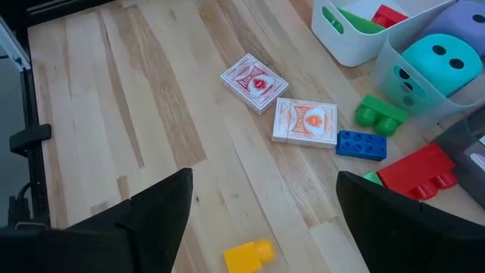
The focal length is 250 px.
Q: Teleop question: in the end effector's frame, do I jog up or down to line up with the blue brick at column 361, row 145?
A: In the gripper's own frame, pointing straight at the blue brick at column 361, row 145 requires the gripper to move down.
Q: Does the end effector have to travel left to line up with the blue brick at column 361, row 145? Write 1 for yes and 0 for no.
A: 0
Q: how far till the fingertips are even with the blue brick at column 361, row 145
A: The fingertips would come level with the blue brick at column 361, row 145 after a forward move of 224 millimetres.
